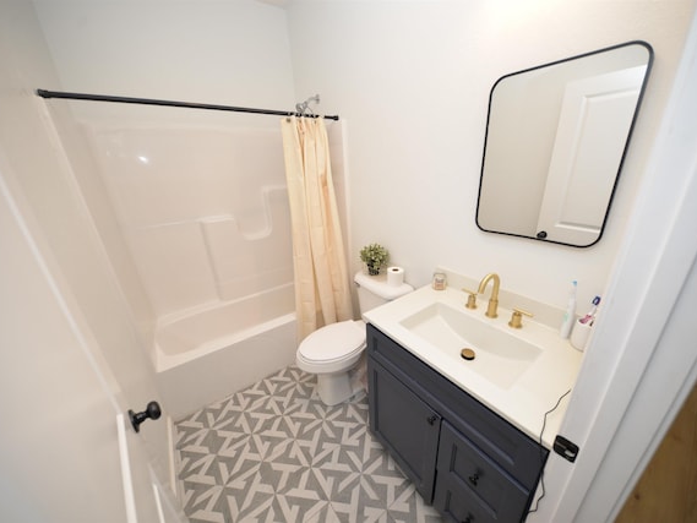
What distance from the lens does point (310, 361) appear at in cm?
149

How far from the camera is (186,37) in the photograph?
69.3 inches

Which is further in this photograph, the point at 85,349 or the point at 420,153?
the point at 420,153

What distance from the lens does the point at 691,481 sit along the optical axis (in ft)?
3.25

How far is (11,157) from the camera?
53cm

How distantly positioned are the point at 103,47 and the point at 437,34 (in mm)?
1922

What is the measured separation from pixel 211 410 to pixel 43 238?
163 centimetres

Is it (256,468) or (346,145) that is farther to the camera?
(346,145)

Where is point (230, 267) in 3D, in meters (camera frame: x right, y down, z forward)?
(-0.99, 0.05, 2.25)

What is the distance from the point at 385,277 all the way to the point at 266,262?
1246mm

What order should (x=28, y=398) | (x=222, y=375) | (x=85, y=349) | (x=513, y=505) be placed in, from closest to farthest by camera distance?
1. (x=28, y=398)
2. (x=85, y=349)
3. (x=513, y=505)
4. (x=222, y=375)

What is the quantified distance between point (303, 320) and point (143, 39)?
81.9 inches

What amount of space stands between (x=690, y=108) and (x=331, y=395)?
1826mm

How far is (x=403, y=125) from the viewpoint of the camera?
137 centimetres

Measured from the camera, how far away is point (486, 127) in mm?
1045

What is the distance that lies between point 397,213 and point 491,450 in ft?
3.91

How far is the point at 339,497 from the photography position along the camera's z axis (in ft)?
4.05

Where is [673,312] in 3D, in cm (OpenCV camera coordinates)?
(51, 8, 37)

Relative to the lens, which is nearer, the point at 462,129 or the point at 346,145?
the point at 462,129

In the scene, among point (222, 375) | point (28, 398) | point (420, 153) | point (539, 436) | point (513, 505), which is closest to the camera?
point (28, 398)

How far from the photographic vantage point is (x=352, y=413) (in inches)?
64.9

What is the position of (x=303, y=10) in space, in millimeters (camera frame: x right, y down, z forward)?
(-305, -1766, 1812)

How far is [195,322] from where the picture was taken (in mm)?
2148
